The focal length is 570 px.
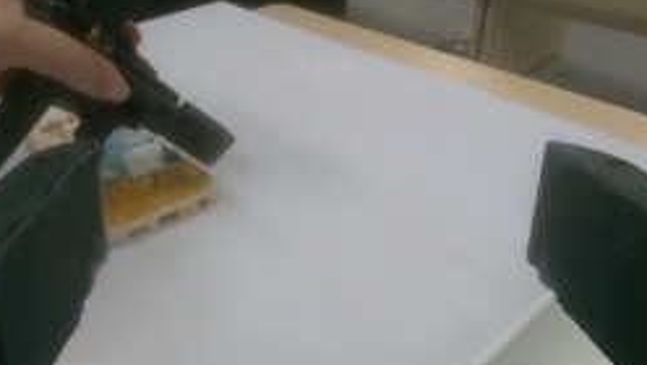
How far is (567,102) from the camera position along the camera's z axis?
0.522 m

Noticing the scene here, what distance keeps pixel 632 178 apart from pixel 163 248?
0.881 ft

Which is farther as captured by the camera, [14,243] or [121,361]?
[121,361]

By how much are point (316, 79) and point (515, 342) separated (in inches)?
15.25

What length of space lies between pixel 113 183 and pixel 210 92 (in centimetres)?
16.0

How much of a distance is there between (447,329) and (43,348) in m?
0.230

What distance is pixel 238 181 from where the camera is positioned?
1.227 ft

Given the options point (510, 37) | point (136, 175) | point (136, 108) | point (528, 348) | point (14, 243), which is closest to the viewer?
point (14, 243)

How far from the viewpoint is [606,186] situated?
8.5 centimetres

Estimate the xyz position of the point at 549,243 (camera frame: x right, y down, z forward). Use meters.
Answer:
(0.037, 0.010, 0.100)

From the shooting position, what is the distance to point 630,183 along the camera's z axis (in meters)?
0.085

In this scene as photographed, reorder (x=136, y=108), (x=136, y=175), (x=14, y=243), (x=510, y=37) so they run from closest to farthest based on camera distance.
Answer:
(x=14, y=243) < (x=136, y=108) < (x=136, y=175) < (x=510, y=37)

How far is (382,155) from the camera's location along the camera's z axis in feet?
1.344

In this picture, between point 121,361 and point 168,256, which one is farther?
point 168,256

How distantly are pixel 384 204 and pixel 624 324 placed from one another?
277 millimetres

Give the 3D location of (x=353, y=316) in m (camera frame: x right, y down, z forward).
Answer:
(0.013, 0.064, 0.282)

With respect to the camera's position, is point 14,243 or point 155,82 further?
point 155,82

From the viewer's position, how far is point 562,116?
19.65 inches

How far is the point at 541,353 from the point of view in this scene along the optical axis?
0.586 feet

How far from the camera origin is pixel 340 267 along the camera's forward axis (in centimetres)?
31.0

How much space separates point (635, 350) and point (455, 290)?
0.221 m

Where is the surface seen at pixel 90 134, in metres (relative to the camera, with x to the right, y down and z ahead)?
(-0.133, -0.027, 0.310)

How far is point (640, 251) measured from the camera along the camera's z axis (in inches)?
3.12
